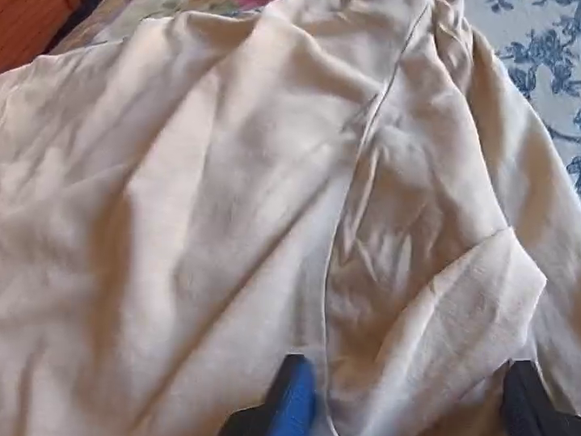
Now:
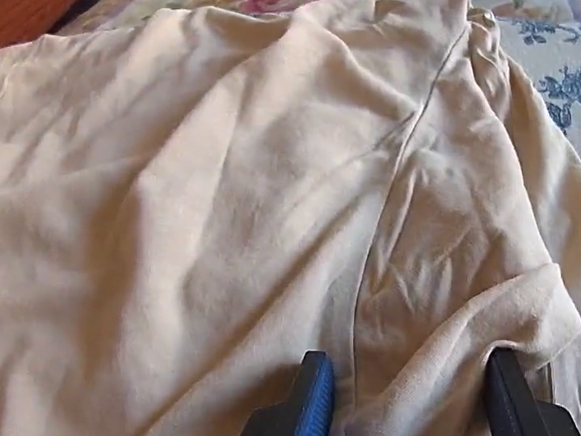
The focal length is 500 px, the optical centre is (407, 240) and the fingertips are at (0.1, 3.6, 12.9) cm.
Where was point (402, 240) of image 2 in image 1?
[367, 216]
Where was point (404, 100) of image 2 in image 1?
[368, 83]
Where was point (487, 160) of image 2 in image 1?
[445, 133]
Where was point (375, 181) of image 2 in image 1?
[342, 163]
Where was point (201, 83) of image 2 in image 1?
[183, 87]
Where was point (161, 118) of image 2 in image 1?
[150, 123]
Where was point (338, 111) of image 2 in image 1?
[306, 100]
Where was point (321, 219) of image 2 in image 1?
[292, 203]
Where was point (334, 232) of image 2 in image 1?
[305, 214]
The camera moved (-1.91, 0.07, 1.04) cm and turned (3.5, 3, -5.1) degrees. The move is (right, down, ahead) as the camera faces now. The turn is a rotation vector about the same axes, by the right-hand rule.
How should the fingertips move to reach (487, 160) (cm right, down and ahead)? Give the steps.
Same point in image 1: (445, 133)
Lens distortion: small
With the camera's turn undone = (445, 133) rotated by (-3.5, -3, 5.1) degrees = (426, 167)
Disparity in x = 426 - 487 = -61 px
Pixels from centre = 426 - 407 = 19 px
Depth = (focal length · move right - pixels from centre · move ahead) / disparity = (500 · (-1.91) - 19 · 1.04) / (-61) = (-955 - 19.76) / (-61) = -974.76 / (-61) = 16.0 cm
Right of the camera = (x - centre x) · depth / focal length = (487 - 407) · 16.0 / 500 = 2.6 cm
Down from the camera = (y - centre y) · depth / focal length = (160 - 240) · 16.0 / 500 = -2.6 cm
From the fingertips = (right, down, depth) - fingertips = (2.6, -2.6, 16.0) - (0.1, 3.6, 12.9) = (2.5, -6.2, 3.1) cm
Between the fingers? no
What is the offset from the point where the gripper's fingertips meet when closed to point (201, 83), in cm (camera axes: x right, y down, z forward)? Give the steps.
Same point in image 1: (183, 87)
Lens distortion: too large to triangulate
Depth by eye ≈ 19.5 cm
Right of the camera ≈ -8.9 cm
Down from the camera ≈ -6.7 cm
From the fingertips = (right, down, depth) - fingertips = (-8.9, -6.7, 19.5) - (0.1, 3.6, 12.9) = (-9.0, -10.3, 6.6) cm
Between the fingers? no
